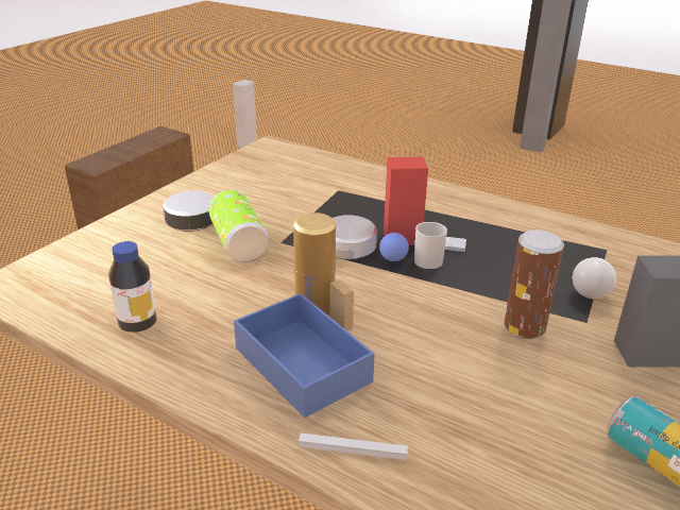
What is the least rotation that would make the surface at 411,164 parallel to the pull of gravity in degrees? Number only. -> 88
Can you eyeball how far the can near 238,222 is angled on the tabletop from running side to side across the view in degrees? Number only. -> 69
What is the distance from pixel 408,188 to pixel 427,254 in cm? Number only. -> 10
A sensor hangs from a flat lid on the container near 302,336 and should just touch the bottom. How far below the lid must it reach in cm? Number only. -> 4
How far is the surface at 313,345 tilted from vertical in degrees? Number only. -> 90
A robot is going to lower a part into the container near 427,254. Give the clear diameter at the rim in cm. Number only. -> 4
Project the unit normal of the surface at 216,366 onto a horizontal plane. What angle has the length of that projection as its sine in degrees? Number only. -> 0
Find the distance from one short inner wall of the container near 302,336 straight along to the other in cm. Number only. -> 14
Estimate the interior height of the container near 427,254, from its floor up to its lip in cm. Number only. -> 5
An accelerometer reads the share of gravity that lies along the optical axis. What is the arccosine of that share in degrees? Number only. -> 59
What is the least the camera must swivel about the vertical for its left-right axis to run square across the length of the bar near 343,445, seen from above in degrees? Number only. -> 82
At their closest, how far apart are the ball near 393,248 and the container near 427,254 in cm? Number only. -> 1
